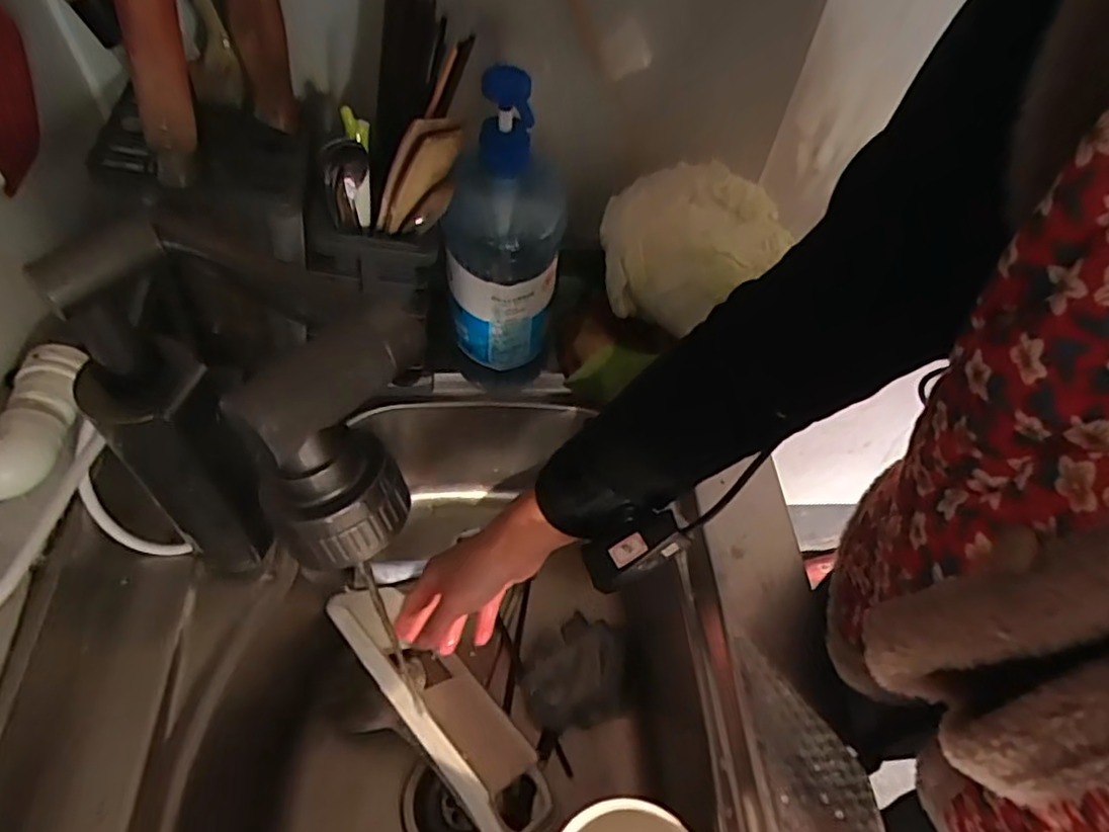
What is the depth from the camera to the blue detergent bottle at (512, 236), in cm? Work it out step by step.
Edge pixels: (526, 71), (476, 363)
True size parallel to the image plane ≈ 24.5 cm
Size in the image = sqrt((526 - 476)^2 + (363 - 71)^2) = 296 px
Focal length ≈ 670 px
Distance = focal length * true size / size in the image = 670 * 24.5 / 296 = 55.5 cm
